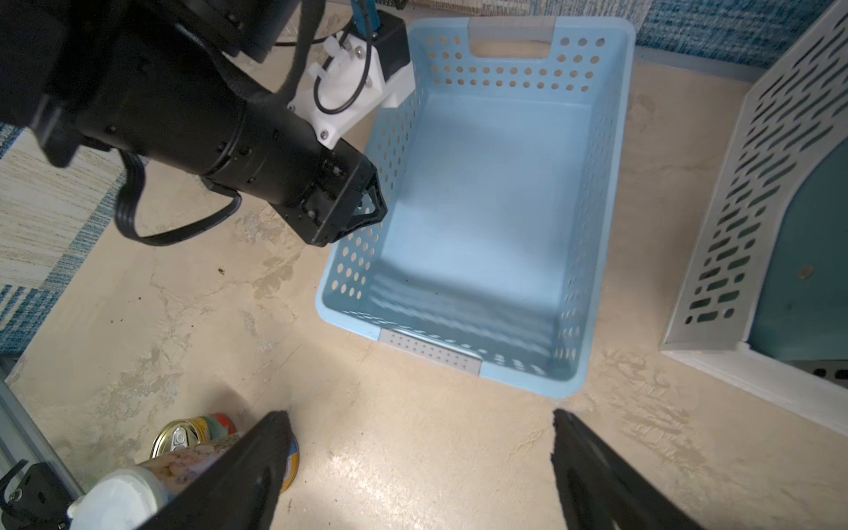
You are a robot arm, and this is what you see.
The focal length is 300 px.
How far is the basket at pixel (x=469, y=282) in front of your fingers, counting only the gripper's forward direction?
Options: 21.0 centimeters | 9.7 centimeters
21.0 centimeters
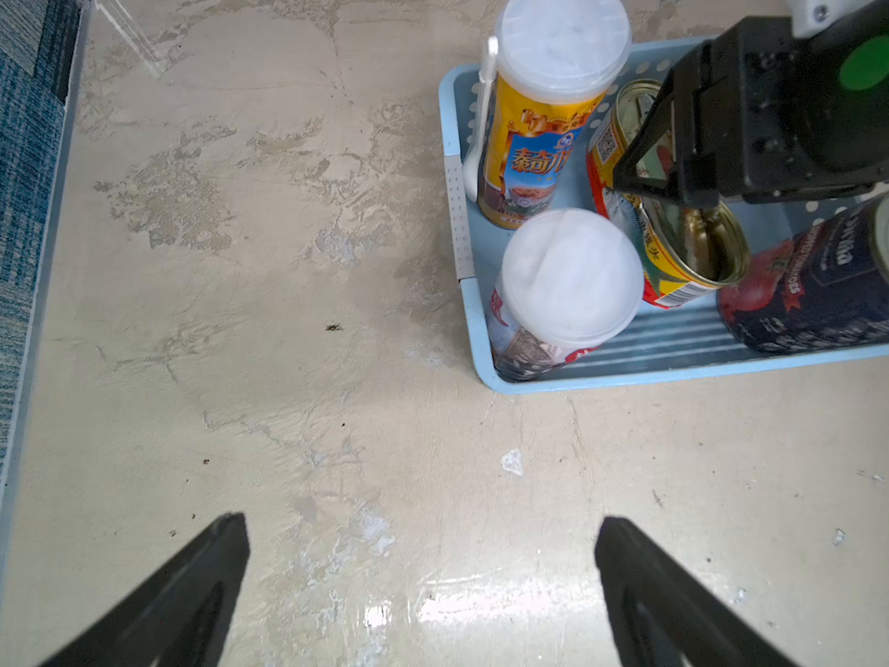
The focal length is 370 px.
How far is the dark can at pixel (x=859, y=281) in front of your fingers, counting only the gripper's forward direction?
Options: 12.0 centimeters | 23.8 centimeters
12.0 centimeters
